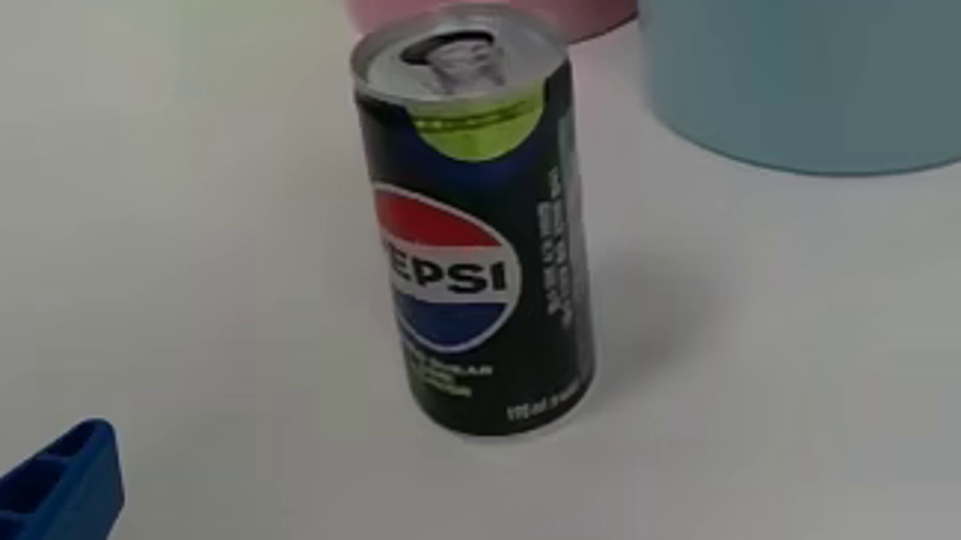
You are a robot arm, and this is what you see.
Query: i wonder if the can @ 470,146 is wider than 1 inch
Result: yep
Query: Please, the length of the can @ 470,146? Tell me briefly.
Result: Looks like 4.4 inches.
